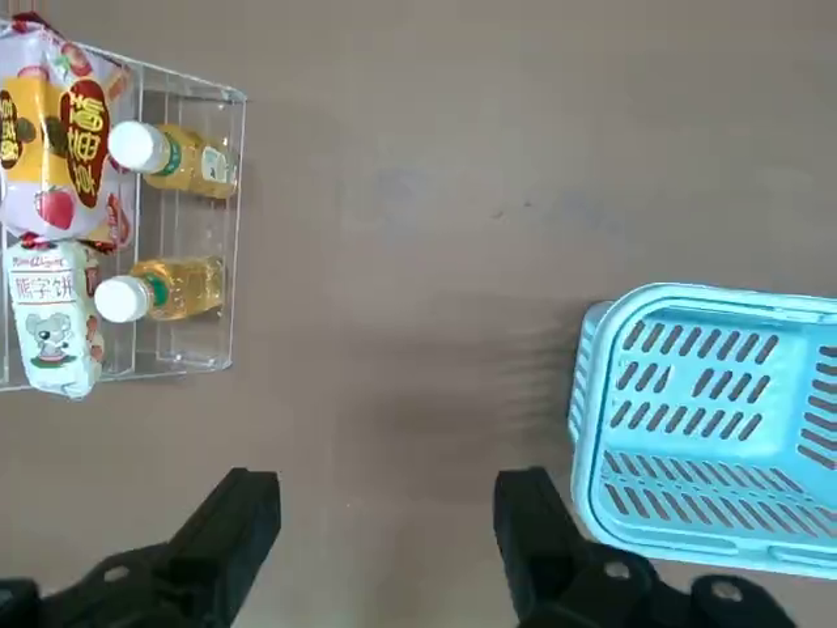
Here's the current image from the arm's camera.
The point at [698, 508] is 12 cm above the tabletop.
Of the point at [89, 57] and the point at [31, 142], the point at [89, 57] is lower.
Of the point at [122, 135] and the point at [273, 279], the point at [273, 279] is lower.
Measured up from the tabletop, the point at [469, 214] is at 0 cm.
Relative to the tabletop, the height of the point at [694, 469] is 4 cm.
